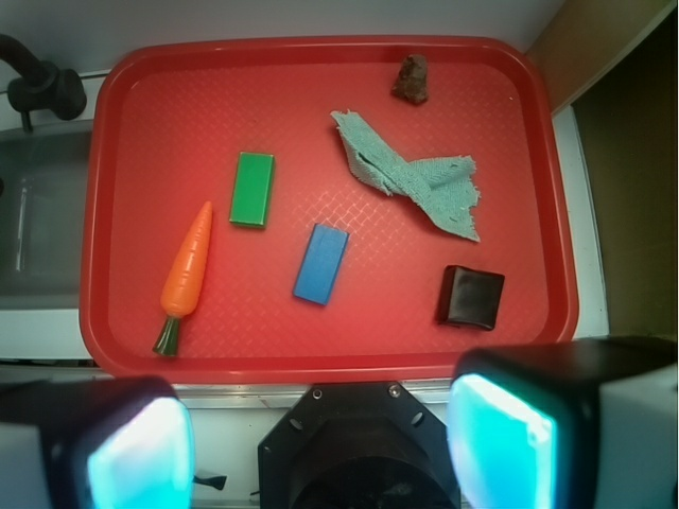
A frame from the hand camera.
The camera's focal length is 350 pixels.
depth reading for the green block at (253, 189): 291 mm
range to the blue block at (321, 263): 283 mm
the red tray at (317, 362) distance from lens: 283 mm
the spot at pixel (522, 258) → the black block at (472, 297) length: 71 mm
